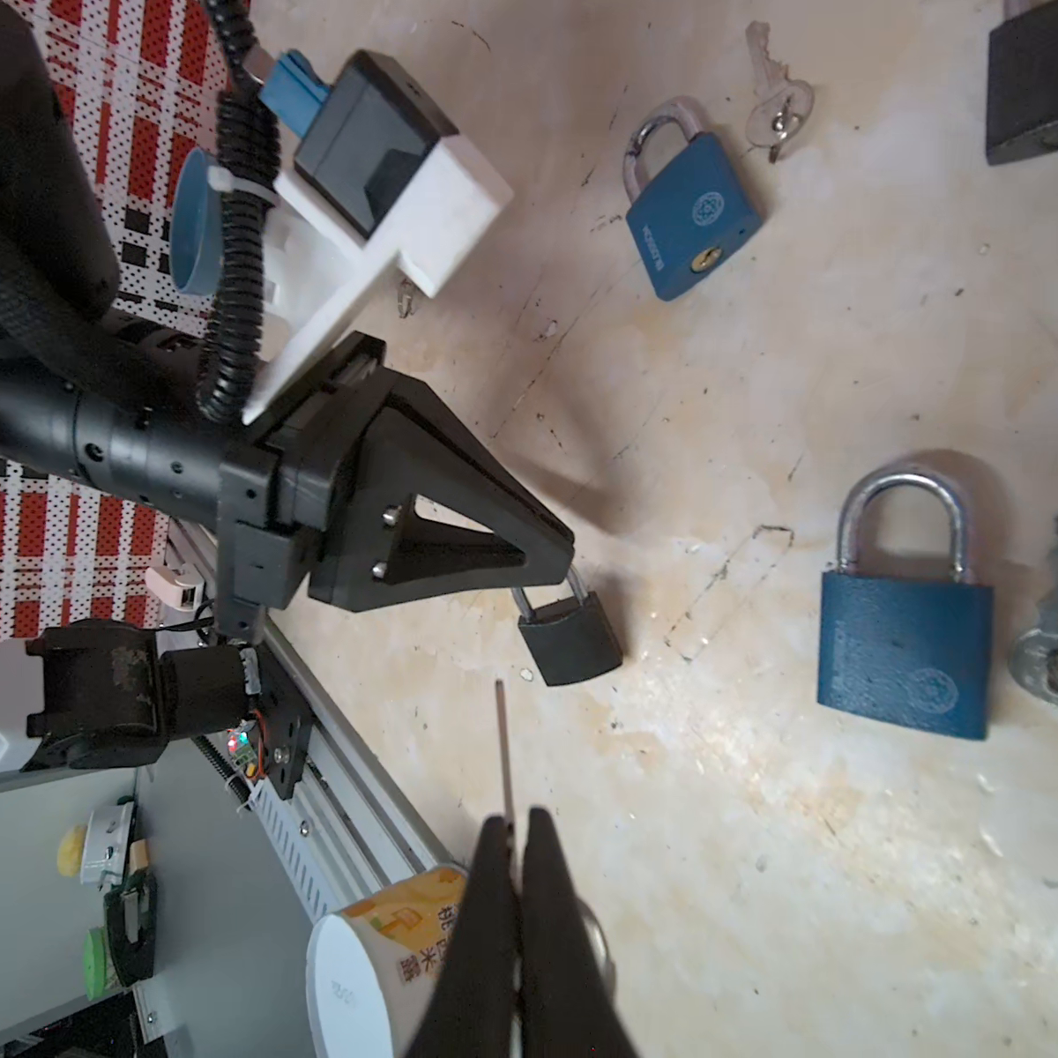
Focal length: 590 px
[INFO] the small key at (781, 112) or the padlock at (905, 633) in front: The padlock
